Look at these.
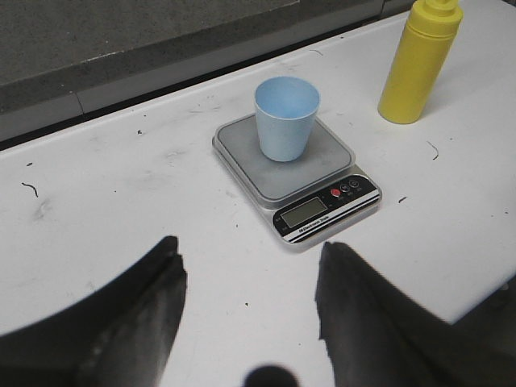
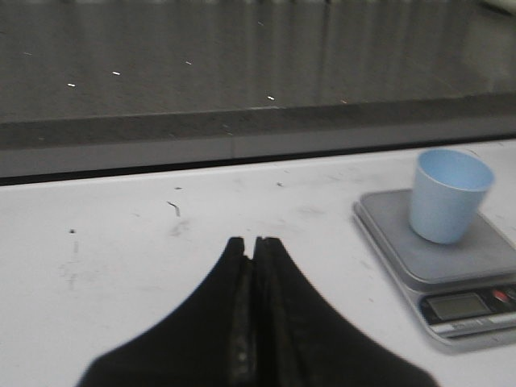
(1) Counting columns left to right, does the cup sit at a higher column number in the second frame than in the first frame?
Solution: Yes.
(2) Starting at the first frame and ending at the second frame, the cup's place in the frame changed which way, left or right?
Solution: Right.
